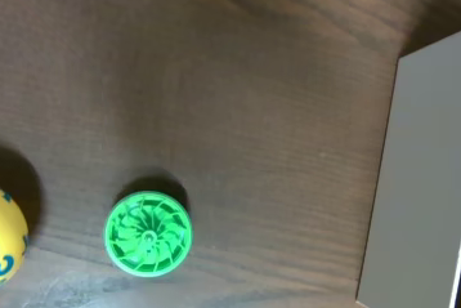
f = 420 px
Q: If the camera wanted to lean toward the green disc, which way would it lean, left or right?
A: Left
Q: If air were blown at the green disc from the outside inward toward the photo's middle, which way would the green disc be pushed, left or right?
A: Right
